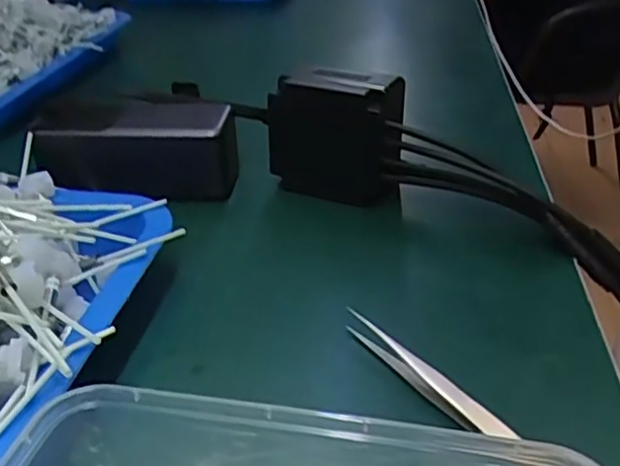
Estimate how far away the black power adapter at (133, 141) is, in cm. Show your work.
Endpoints: (31, 141), (238, 151)
Physical size ≈ 14.0 cm
Apparent size = √((238 − 31)² + (151 − 141)²) = 207 px
Focal length ≈ 640 px
Depth = focal length × physical size ÷ apparent size = 640 × 14.0 ÷ 207 = 43.3 cm
